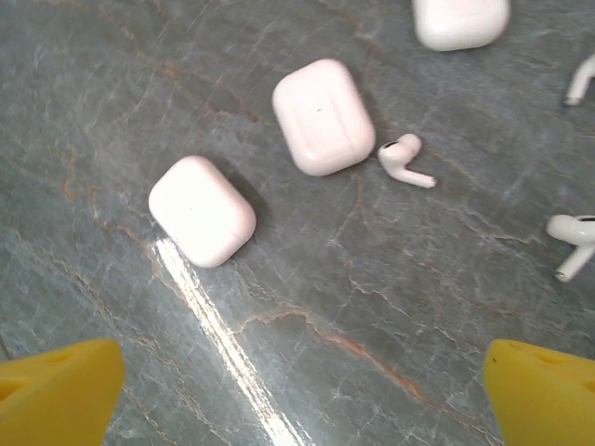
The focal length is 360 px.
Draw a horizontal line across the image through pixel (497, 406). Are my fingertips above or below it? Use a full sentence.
In the image, the fingertips are above pixel (497, 406).

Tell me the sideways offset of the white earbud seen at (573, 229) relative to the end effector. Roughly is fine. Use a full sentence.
I need to move sideways to line up with the white earbud seen at (573, 229), and the move is 0.13 m to the right.

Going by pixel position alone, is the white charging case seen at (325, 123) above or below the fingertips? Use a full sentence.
In the photo, the white charging case seen at (325, 123) is above the fingertips.

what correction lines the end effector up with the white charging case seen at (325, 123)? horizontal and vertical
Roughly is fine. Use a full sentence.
The sideways and vertical offset from the gripper's axis to the white charging case seen at (325, 123) is 0.01 m to the right and 0.04 m up.

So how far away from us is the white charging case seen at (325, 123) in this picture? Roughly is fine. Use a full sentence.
The camera depth at the white charging case seen at (325, 123) is 0.19 m.

